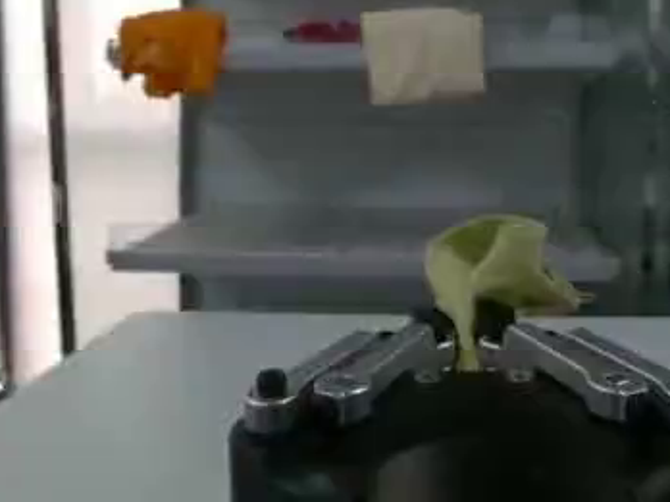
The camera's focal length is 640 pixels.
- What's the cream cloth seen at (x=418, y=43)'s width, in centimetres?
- about 19.6 centimetres
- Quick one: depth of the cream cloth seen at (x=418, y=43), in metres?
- about 1.066 metres
